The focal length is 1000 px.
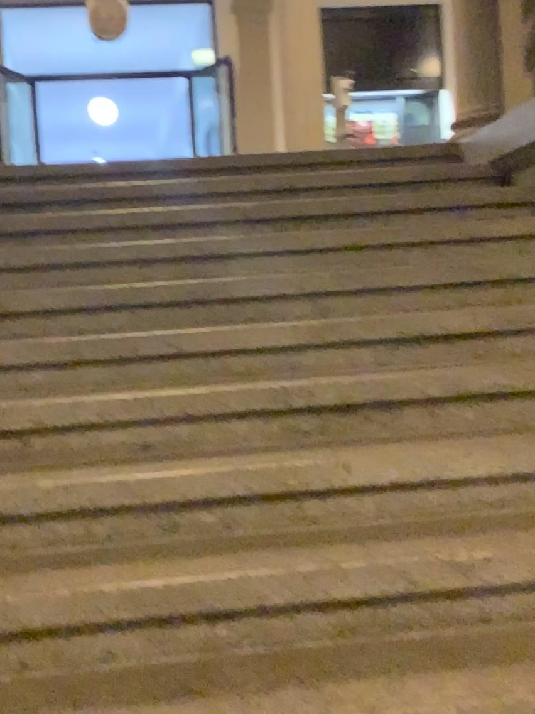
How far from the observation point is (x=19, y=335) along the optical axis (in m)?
2.93

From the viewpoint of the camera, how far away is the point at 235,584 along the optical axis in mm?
1908

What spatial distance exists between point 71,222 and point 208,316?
3.29ft

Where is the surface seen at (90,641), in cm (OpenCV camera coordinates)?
(-33, 52, 183)

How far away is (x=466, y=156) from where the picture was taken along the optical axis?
4297 mm

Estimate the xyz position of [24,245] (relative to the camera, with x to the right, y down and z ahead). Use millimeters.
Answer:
(-877, -401, 3572)

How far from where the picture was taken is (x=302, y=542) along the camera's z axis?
6.80 ft

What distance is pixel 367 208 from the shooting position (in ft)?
12.7

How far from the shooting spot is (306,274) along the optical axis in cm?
329

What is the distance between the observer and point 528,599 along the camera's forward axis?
2.00 metres

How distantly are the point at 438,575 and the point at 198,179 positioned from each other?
2545 millimetres

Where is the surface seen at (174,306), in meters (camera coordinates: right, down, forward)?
(-0.29, -0.16, 3.13)

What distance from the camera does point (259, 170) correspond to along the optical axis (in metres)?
4.30

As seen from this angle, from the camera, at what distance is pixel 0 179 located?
14.1ft
